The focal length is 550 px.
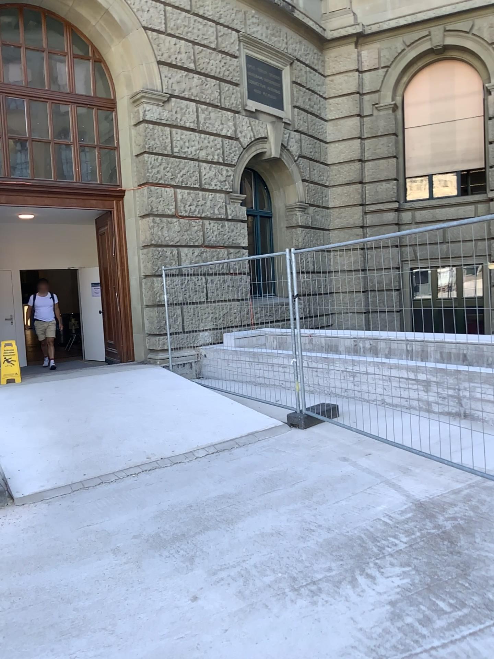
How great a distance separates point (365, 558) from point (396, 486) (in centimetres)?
115

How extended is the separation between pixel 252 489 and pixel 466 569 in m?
1.81

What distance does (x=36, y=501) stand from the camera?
174 inches

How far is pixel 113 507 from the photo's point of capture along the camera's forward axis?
4.23 metres

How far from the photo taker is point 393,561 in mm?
3125

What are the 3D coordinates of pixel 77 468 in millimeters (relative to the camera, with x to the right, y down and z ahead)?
(-1495, 1295, 4848)

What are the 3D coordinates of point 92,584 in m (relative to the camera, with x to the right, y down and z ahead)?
(-0.88, 1.51, 3.15)

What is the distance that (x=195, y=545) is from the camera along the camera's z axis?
3514mm

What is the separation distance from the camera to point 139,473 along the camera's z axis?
492 cm

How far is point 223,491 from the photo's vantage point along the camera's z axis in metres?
4.37

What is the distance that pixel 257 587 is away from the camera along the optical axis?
2.98 metres

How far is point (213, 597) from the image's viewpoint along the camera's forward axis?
9.57 feet

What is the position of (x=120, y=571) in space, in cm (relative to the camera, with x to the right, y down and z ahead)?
(-75, 149, 327)

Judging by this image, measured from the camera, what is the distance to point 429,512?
3723 millimetres
